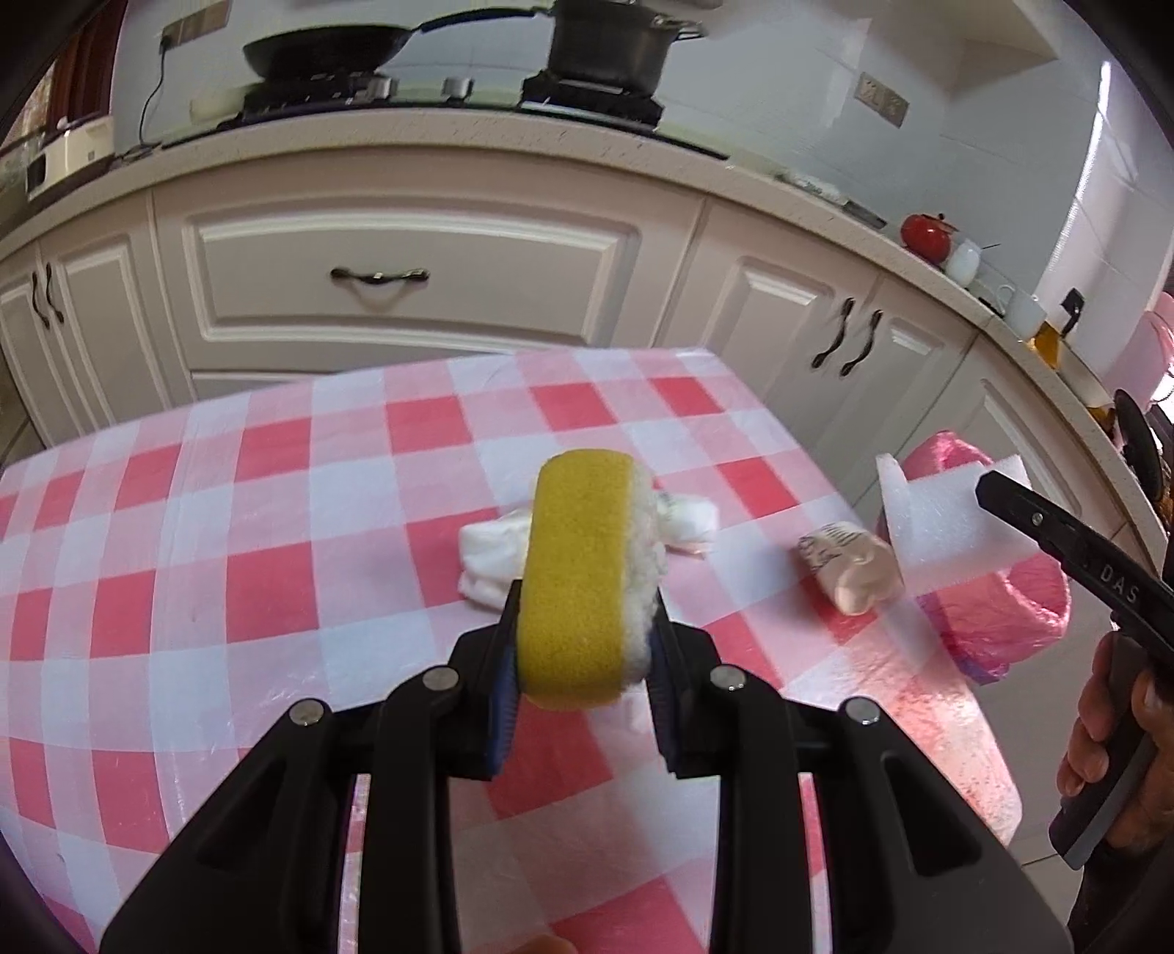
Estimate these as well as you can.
**The yellow sponge less wide than 20 mm?**
no

**Tell me which of the red-and-white checked table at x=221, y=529 and the yellow sponge sits nearer to the lens.**
The yellow sponge, it seems.

**How long does the yellow sponge measure from end to end?**
It comes to about 65 mm.

